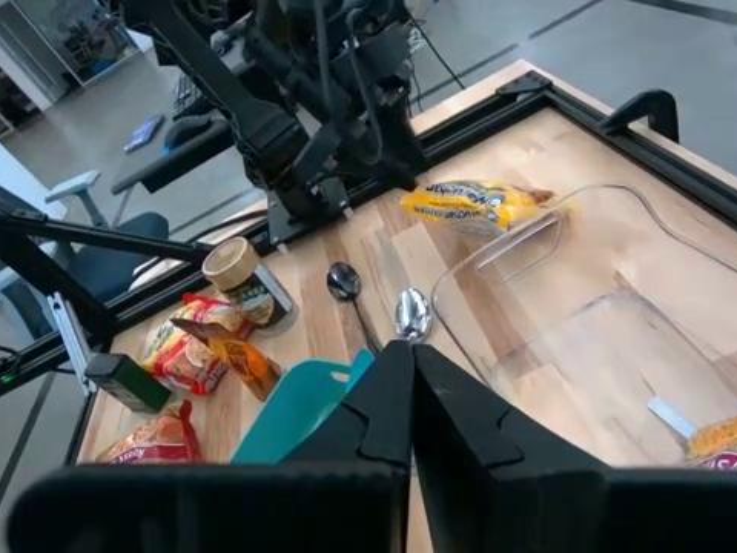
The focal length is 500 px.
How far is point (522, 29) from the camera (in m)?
3.035
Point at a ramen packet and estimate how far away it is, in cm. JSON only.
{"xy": [479, 206], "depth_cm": 47.2}
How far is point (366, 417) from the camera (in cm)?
7.0
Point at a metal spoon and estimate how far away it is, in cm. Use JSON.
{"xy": [415, 315], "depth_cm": 49.3}
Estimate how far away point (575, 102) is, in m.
0.633
